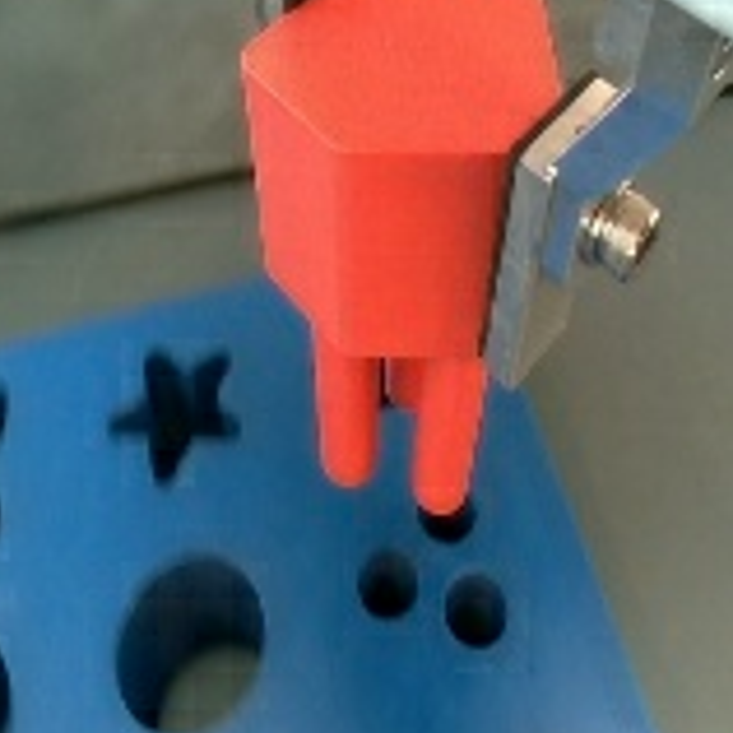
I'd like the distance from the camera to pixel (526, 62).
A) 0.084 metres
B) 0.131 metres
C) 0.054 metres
B
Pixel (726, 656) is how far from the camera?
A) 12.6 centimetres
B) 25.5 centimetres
B
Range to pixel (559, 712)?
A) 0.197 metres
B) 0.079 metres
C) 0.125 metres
A
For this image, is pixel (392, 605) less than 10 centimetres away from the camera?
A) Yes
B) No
B
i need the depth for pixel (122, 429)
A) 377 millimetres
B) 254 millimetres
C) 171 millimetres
B
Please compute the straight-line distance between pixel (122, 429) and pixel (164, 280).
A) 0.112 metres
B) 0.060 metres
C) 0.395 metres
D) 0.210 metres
A
